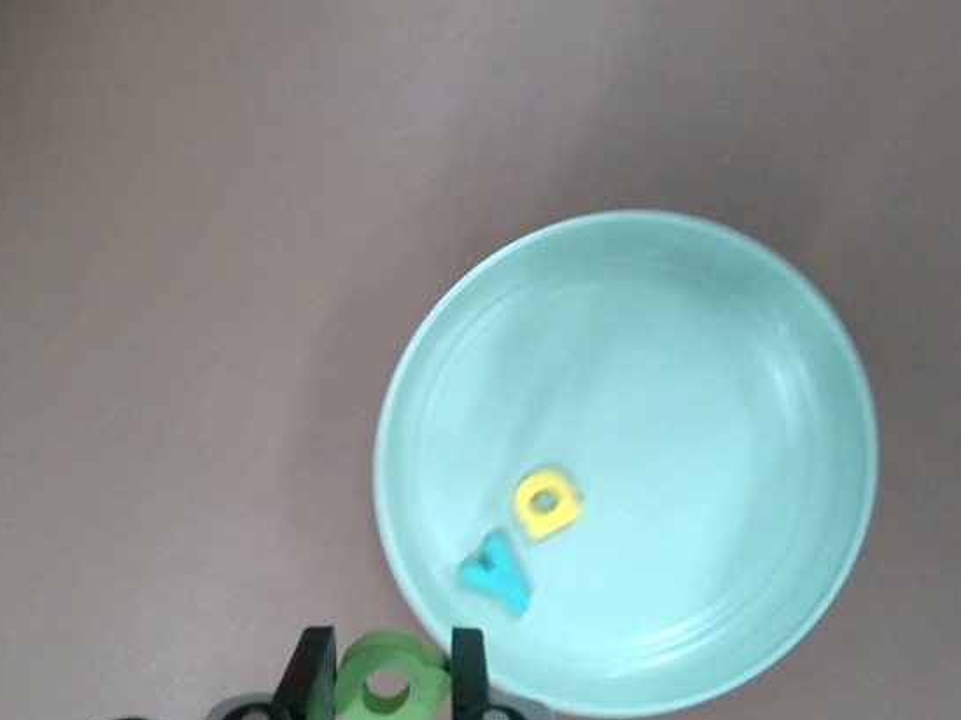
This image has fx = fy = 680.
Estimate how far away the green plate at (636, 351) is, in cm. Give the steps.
Real size ~ 19.8 cm
Edge pixels: (375, 464), (876, 464)
Size in the image = 876 - 375 = 501 px
Depth = focal length * real size / size in the image = 680 * 19.8 / 501 = 26.9 cm
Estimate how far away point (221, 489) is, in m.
0.284
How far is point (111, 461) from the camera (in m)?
0.281
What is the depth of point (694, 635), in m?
0.288
